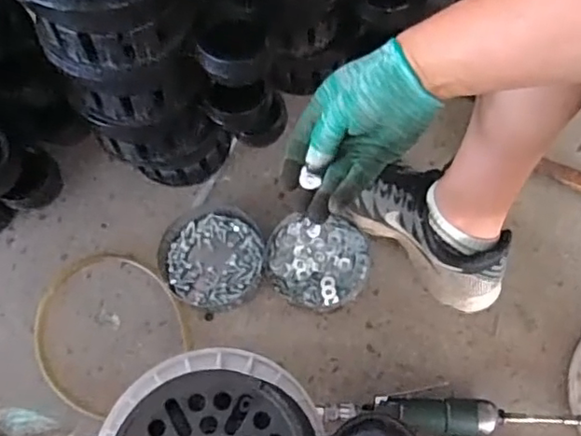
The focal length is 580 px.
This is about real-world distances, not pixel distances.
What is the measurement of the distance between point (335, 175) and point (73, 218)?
1.450ft

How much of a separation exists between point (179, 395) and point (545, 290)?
0.50m

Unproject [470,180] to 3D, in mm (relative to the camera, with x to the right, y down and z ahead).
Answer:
(190, -39, 598)

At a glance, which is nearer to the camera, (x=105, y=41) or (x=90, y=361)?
(x=105, y=41)

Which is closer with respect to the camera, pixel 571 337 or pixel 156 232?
pixel 571 337

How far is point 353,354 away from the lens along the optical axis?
71.6 cm

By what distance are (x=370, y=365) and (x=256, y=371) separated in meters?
0.25

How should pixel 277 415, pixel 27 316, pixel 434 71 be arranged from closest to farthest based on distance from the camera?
pixel 277 415
pixel 434 71
pixel 27 316

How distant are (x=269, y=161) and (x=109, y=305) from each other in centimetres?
28.1

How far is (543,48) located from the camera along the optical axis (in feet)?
1.22

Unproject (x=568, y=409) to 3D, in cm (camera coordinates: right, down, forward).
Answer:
(33.1, 22.8, 65.0)

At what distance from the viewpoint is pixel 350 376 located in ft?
2.32

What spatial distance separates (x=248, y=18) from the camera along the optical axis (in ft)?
1.97

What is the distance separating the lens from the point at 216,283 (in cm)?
75.9

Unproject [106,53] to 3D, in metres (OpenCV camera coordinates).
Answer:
(-0.159, -0.144, 0.549)

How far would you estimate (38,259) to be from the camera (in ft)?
2.65

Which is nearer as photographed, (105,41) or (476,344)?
(105,41)

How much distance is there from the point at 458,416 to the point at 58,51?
553mm

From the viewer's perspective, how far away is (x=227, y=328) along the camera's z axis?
750 mm

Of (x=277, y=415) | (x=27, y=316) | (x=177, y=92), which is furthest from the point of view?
(x=27, y=316)

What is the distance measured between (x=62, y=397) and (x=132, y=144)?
313 millimetres

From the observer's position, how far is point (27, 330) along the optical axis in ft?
2.55

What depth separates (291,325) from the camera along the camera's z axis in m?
0.74
